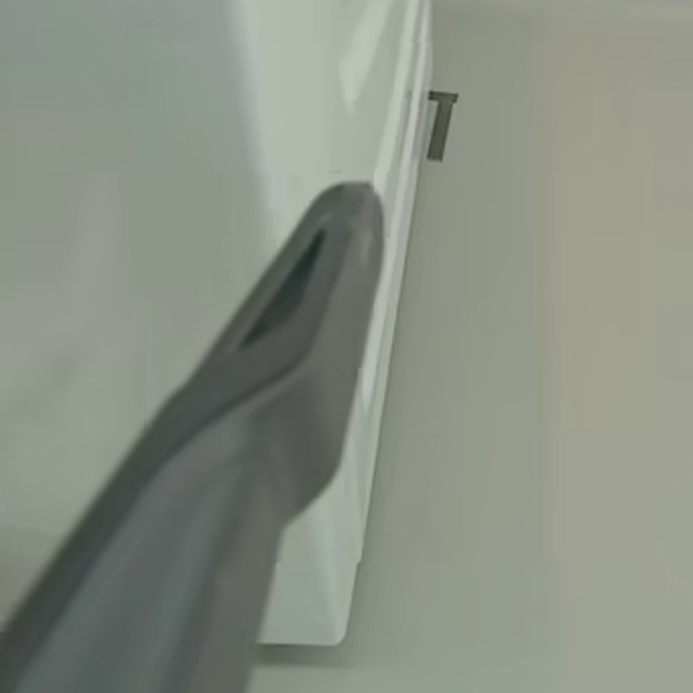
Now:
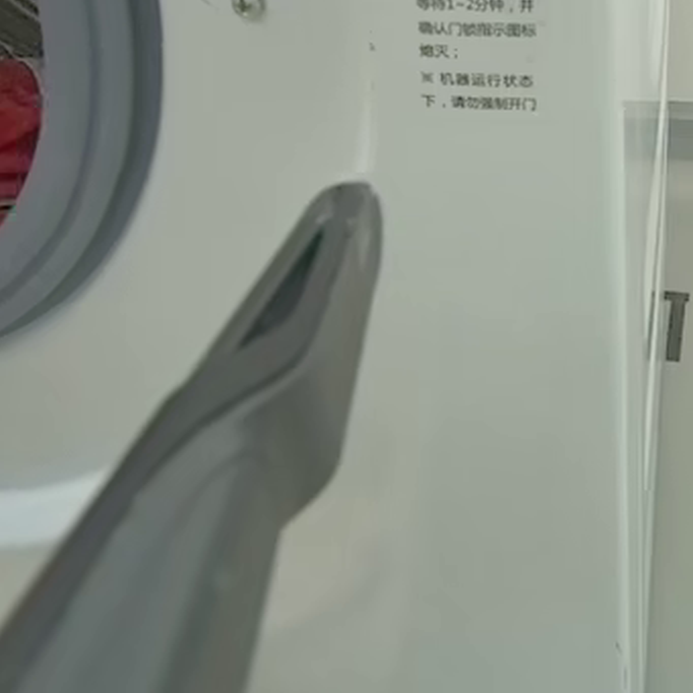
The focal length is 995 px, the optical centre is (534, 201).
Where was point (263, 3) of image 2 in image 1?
out of view
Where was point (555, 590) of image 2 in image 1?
hidden
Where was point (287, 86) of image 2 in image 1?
out of view
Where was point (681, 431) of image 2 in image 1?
[437, 233]
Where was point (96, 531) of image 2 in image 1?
on the gripper
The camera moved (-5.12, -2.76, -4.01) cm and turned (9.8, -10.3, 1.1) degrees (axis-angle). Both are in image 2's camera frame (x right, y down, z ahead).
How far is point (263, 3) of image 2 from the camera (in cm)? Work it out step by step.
In image 1: out of view, so can't triangulate
Depth by eye ≈ 27.1 cm
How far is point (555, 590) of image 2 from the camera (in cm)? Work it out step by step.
In image 1: hidden, so can't triangulate
Depth by eye ≈ 37.2 cm
